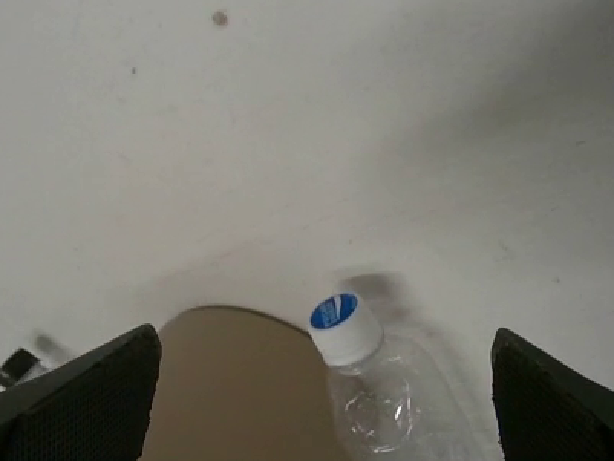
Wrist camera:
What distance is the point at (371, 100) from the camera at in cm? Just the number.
24.4
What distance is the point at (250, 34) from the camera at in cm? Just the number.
24.9
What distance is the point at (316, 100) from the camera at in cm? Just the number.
25.4
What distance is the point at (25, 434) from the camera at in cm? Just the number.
9.0
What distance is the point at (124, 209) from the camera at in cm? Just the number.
34.4
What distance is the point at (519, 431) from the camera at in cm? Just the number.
11.7
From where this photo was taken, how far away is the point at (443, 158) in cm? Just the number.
24.7
